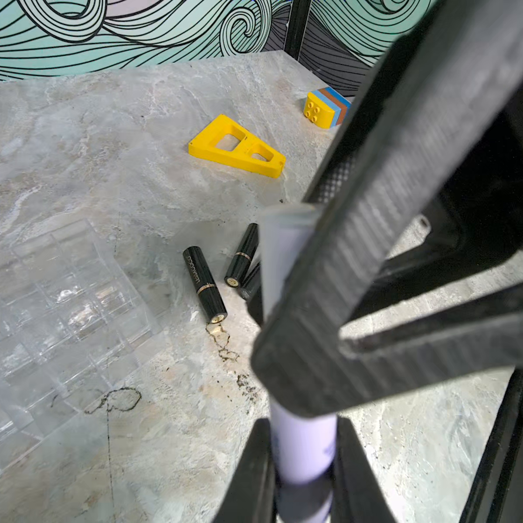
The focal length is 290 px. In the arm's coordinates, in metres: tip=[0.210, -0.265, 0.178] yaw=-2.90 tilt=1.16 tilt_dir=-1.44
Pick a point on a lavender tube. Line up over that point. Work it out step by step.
Lavender tube: pixel (303, 456)
Where the gripper would land: (302, 432)
Error right in the picture ≈ -0.008 m
Error up in the picture ≈ -0.010 m
Picture right, in the arm's axes = (cos(yaw), sin(yaw)) = (cos(-2.90), sin(-2.90)) = (-0.971, -0.239)
Picture up, in the arm's axes = (-sin(yaw), cos(yaw)) = (0.239, -0.971)
Move = error right × picture right + error up × picture up = -0.008 × (-0.971, -0.239) + (-0.010) × (0.239, -0.971) = (0.005, 0.012) m
Goal = tip + move = (0.210, -0.265) + (0.005, 0.012) = (0.215, -0.253) m
Distance to move = √(0.005² + 0.012²) = 0.013 m
Lined up already (within 0.02 m)? 0.013 < 0.02, so yes
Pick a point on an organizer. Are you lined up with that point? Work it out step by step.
Organizer: pixel (24, 294)
Where the gripper would land: (302, 432)
Error right in the picture ≈ -0.212 m
Error up in the picture ≈ 0.123 m
Picture right, in the arm's axes = (cos(yaw), sin(yaw)) = (cos(-2.90), sin(-2.90)) = (-0.971, -0.239)
Picture up, in the arm's axes = (-sin(yaw), cos(yaw)) = (0.239, -0.971)
Move = error right × picture right + error up × picture up = -0.212 × (-0.971, -0.239) + 0.123 × (0.239, -0.971) = (0.235, -0.069) m
Goal = tip + move = (0.210, -0.265) + (0.235, -0.069) = (0.445, -0.334) m
Distance to move = √(0.235² + (-0.069)²) = 0.245 m
Lined up (within 0.02 m)? 0.245 ≥ 0.02, so no
